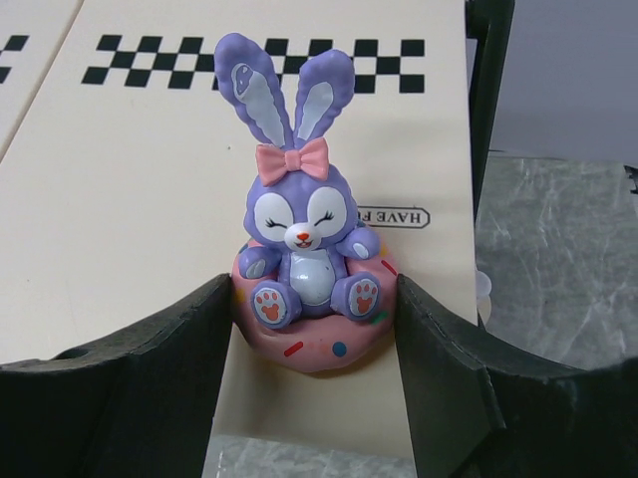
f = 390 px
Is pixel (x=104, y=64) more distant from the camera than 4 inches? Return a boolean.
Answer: True
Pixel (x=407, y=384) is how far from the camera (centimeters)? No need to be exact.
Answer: ~13 centimeters
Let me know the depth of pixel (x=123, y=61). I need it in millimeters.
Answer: ~216 millimeters
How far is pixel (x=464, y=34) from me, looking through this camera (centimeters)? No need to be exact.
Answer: ~20 centimeters
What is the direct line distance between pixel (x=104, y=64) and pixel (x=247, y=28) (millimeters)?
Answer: ~82 millimeters
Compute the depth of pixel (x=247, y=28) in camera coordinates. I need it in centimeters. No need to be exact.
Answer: ~22 centimeters
